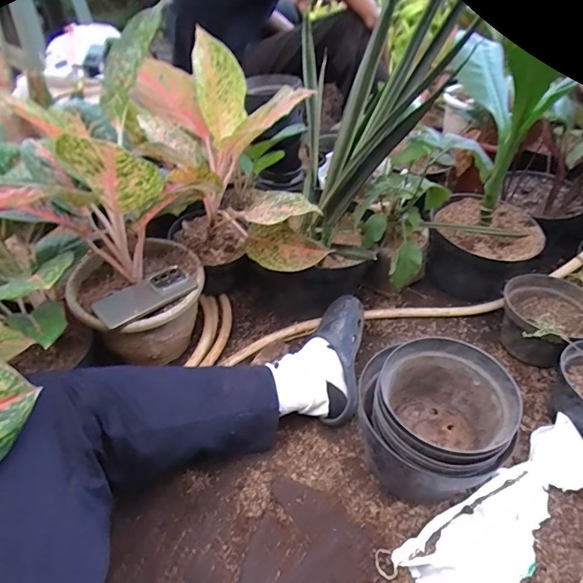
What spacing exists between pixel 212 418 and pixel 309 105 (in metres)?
0.59

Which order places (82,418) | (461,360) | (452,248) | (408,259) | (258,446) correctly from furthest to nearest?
(452,248) > (408,259) > (258,446) > (461,360) > (82,418)

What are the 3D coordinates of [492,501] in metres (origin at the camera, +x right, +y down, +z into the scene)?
(0.289, 0.302, 0.598)

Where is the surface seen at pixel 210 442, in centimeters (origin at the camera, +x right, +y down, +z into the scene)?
(-11.8, 21.9, 60.4)

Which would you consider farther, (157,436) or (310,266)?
(310,266)

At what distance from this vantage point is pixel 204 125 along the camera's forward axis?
726mm

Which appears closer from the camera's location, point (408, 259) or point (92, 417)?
point (92, 417)

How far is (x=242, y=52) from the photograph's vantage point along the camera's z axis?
1.19m

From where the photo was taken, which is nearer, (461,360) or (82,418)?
(82,418)

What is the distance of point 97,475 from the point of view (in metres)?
0.48

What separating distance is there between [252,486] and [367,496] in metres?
0.18

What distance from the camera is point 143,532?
620 mm

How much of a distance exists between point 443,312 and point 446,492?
45.0cm

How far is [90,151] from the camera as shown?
490 mm

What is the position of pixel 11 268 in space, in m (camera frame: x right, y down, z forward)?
(-0.412, -0.034, 0.612)

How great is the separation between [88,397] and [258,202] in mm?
444

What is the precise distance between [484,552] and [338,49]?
4.137 feet

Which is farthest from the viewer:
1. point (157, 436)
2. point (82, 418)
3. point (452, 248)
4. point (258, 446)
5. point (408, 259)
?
point (452, 248)

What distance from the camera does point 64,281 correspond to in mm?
759

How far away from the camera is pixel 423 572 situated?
0.56m

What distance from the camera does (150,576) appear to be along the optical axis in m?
0.58

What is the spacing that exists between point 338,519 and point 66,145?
0.63 metres

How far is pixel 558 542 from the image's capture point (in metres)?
0.55
